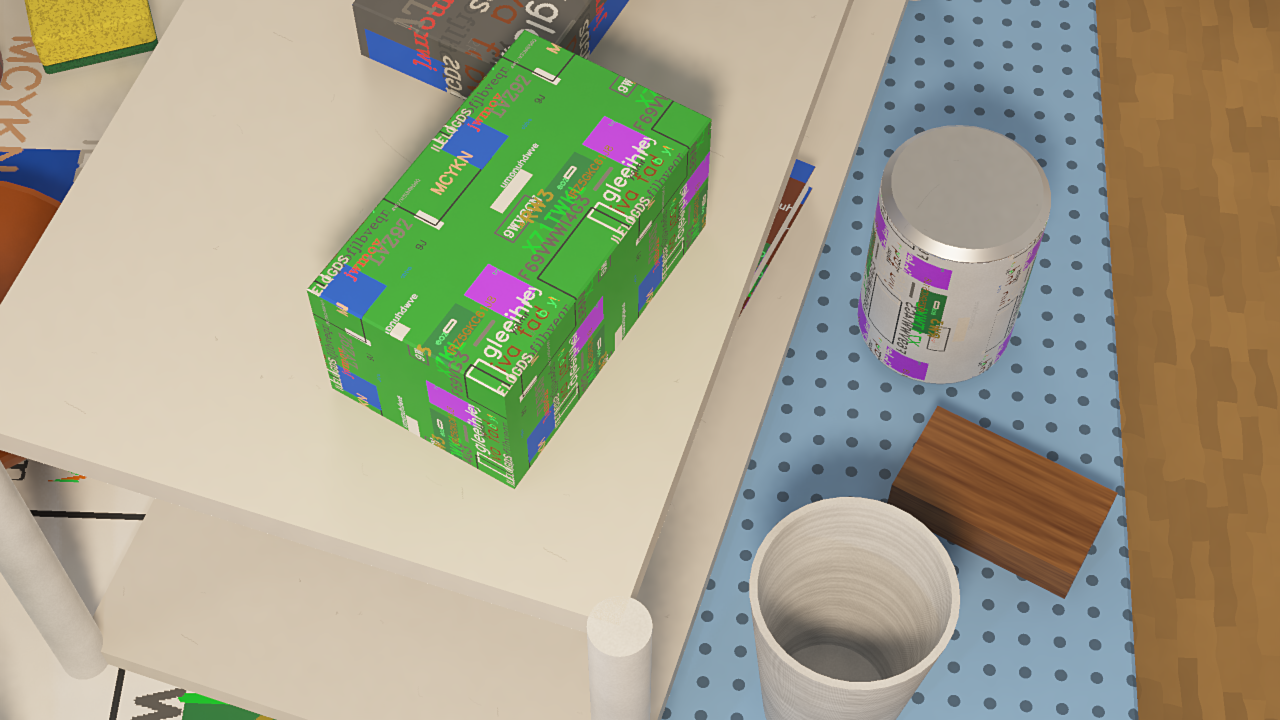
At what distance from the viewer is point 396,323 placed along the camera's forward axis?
600 mm

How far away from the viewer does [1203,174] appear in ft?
6.596

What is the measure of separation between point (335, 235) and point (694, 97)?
145mm

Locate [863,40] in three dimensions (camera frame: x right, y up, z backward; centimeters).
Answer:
(11.6, 16.6, -100.2)

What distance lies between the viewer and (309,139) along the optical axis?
2.349 feet

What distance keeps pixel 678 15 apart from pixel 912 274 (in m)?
0.170

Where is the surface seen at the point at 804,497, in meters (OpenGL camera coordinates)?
(0.075, -0.063, -0.880)

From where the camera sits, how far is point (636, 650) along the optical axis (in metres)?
0.611

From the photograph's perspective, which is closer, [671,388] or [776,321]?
[671,388]

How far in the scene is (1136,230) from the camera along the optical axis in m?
1.973

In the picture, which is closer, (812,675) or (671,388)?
(671,388)

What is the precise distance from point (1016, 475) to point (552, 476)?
293mm

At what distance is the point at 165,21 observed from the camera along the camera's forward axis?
40.35 inches

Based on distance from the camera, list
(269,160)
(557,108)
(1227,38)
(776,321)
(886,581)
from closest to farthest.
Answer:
(557,108) → (269,160) → (886,581) → (776,321) → (1227,38)

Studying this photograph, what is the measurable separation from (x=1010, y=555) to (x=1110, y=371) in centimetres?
12.1

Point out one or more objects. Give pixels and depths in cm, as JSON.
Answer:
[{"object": "block", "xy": [1001, 501], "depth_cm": 85.3}, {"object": "box", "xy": [514, 256], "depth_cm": 61.3}]

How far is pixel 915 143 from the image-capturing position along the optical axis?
0.848 meters

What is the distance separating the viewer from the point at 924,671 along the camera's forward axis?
72.0 cm
